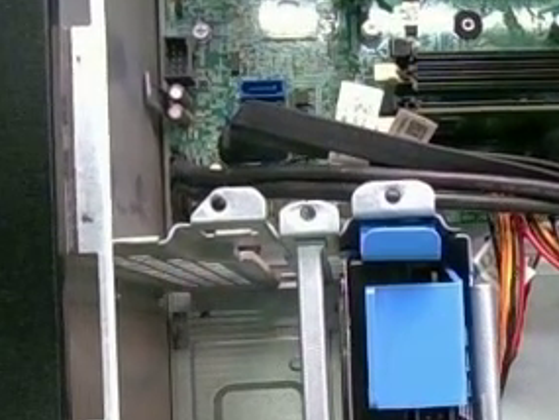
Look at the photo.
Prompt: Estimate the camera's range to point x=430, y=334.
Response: Approx. 15.8 centimeters

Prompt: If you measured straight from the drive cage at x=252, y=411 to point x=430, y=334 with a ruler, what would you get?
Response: Approx. 16.6 centimeters

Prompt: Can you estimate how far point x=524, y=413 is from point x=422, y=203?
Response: Approx. 17.7 centimeters

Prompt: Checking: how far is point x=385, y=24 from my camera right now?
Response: Approx. 31.7 centimeters

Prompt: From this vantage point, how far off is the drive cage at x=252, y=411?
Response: Approx. 30.9 centimeters

